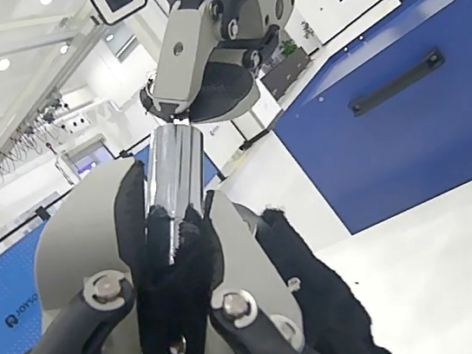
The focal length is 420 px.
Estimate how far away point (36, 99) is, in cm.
636.5
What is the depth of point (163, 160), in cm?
12.8
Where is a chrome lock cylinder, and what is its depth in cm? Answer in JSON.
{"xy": [174, 170], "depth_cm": 12.6}
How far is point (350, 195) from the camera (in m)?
0.721
